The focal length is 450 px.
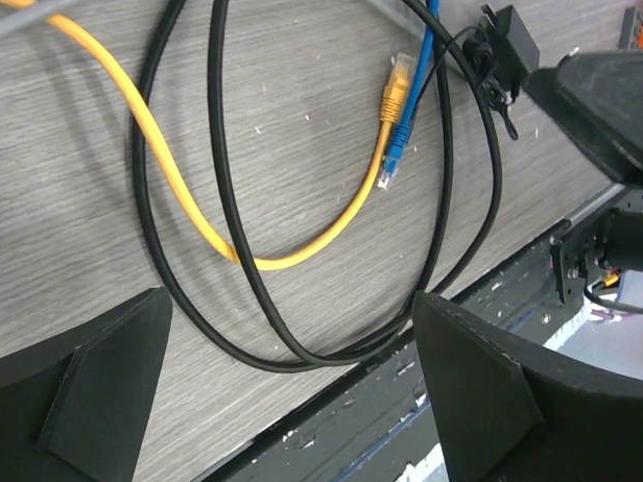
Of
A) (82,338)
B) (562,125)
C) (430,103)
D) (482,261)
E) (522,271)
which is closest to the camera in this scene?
(82,338)

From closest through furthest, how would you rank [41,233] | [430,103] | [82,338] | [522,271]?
1. [82,338]
2. [41,233]
3. [430,103]
4. [522,271]

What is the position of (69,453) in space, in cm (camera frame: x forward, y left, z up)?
(8.1, 4.7, -4.0)

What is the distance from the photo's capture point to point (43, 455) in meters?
0.07

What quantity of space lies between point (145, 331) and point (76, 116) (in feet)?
0.42

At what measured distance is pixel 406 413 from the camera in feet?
1.18

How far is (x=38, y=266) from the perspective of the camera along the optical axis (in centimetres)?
19.5

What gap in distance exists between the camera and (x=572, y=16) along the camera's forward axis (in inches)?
16.76

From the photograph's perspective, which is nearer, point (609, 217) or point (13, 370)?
point (13, 370)

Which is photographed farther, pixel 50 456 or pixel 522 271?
pixel 522 271

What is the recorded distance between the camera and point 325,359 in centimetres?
27.2

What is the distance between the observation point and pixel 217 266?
0.815 ft

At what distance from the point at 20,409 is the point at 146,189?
161mm

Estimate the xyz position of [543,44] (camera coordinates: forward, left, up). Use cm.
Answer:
(40.6, -19.6, 17.4)

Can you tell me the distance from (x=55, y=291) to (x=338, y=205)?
0.17 meters

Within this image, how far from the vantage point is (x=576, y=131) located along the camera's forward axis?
24.4 cm

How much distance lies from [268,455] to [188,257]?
0.466 ft

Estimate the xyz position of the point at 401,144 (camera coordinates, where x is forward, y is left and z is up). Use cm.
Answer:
(29.3, -5.1, 6.2)

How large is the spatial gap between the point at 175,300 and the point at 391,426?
0.682 feet

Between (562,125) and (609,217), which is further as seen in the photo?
(609,217)

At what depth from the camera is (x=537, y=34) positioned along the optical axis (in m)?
0.40

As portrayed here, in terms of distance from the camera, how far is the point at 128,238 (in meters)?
0.22

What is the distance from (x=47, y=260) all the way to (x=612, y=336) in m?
0.62
